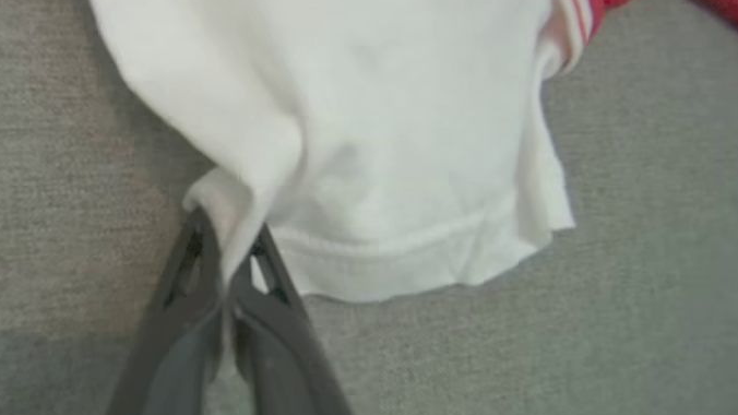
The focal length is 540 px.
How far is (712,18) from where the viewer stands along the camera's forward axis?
0.800 ft

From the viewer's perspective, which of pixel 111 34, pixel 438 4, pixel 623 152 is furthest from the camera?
pixel 623 152

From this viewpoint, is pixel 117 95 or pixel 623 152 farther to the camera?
pixel 623 152

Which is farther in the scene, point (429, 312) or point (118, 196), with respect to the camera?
point (429, 312)

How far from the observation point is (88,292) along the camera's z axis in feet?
0.320

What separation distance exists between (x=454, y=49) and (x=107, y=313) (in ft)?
0.310

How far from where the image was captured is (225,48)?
0.101 metres

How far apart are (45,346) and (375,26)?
0.092m

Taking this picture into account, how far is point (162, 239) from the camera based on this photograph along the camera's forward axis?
0.351ft

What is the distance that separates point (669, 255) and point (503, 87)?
0.104 m

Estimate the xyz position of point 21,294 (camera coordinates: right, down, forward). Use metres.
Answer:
(-0.065, 0.017, 0.090)

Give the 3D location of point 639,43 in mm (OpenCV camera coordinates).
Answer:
(95, -59, 214)

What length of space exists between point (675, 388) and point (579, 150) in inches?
3.18

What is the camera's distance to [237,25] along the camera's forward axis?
10.0 cm

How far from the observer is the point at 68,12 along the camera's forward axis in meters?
0.102

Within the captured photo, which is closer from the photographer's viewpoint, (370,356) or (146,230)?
(146,230)

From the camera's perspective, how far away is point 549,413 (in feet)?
0.531

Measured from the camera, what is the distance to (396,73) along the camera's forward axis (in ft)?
0.380

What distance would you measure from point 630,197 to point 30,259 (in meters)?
0.181

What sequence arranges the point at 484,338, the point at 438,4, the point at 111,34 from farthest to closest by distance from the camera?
the point at 484,338 → the point at 438,4 → the point at 111,34

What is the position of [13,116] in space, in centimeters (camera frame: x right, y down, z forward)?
(-7.0, -1.8, 9.3)

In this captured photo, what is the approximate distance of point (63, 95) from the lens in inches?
3.90

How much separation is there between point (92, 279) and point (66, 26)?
5.4cm
